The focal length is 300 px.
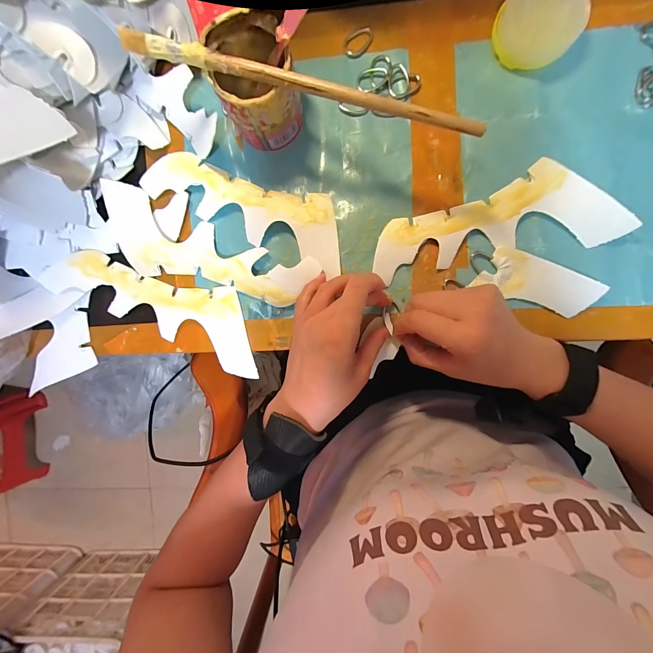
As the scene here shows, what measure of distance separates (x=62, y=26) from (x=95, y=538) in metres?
1.573

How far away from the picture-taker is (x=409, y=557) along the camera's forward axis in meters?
0.177

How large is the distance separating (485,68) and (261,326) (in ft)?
1.042

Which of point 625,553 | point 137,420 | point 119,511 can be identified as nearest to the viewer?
point 625,553

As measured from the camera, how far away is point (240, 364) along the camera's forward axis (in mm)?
308

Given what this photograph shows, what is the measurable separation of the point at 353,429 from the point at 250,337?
0.202 metres

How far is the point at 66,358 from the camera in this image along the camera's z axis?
0.312 metres

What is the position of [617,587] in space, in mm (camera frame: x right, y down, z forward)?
(150, 134, 152)

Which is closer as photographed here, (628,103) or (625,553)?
(625,553)

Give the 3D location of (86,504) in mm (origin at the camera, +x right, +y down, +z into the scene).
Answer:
(-941, 697, 1157)

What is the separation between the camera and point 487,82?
10.62 inches

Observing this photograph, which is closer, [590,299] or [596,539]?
[596,539]

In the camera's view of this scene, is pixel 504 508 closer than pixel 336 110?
Yes

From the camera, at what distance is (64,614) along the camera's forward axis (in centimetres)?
88.6

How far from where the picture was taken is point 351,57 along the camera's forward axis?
0.273 metres

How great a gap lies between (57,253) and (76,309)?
0.057 metres

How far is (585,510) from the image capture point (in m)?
0.177

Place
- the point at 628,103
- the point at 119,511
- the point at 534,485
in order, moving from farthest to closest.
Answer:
the point at 119,511, the point at 628,103, the point at 534,485

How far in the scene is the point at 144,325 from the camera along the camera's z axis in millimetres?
312

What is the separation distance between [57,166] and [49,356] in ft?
0.624

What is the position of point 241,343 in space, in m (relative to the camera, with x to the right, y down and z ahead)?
(-0.086, 0.017, 0.301)

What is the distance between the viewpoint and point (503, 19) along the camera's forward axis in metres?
0.250

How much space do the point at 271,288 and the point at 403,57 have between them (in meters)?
0.244
